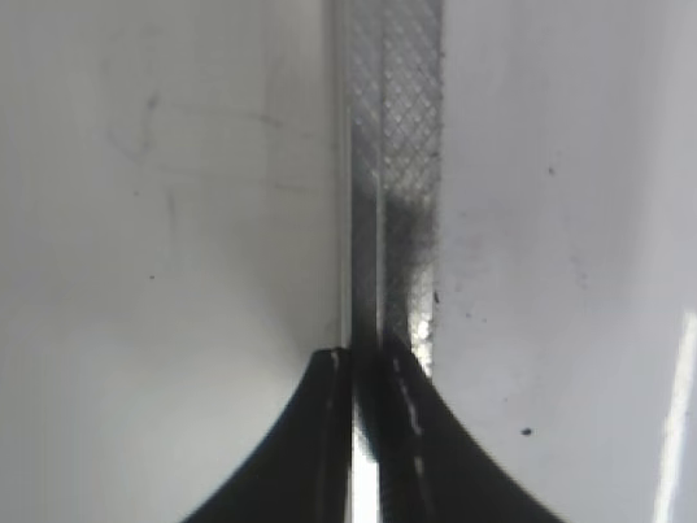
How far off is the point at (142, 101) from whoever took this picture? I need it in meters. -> The depth is 0.104 m.
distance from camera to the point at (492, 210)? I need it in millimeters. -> Somewhere near 115 mm.
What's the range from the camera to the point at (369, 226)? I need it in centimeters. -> 11.4 cm from the camera.
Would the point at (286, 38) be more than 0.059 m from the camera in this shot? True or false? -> true
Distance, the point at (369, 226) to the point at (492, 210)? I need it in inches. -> About 0.9 in.
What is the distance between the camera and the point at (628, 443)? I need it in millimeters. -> 133 mm.
